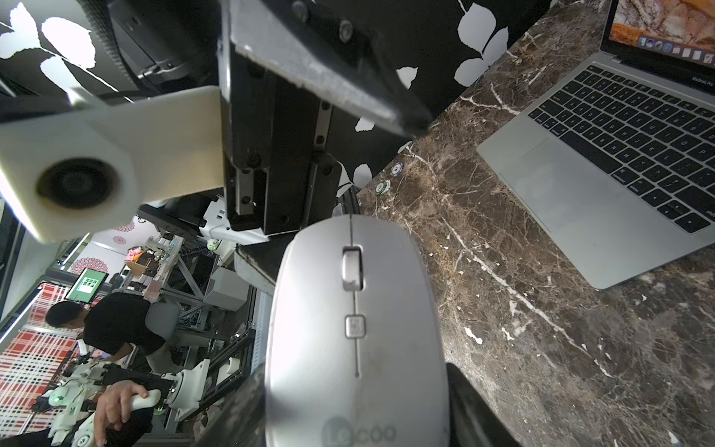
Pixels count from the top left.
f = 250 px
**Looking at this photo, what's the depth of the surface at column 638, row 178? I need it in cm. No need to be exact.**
30

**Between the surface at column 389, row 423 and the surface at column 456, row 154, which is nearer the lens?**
surface at column 389, row 423

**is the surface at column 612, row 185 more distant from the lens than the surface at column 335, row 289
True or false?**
true

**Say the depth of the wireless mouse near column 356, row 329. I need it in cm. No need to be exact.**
9

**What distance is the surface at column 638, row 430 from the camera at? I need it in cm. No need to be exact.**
23

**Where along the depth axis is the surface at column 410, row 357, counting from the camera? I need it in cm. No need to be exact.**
8

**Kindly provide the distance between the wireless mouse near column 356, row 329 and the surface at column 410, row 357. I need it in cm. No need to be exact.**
2

